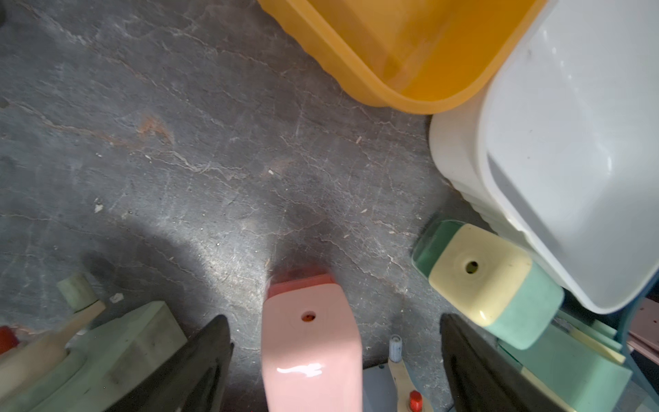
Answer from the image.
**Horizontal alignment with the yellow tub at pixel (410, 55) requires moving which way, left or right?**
Right

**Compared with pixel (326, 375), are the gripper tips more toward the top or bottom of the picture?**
Top

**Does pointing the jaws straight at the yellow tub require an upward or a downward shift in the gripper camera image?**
Up

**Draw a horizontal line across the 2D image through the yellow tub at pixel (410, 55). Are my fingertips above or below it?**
Below

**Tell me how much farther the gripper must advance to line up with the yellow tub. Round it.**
About 14 centimeters

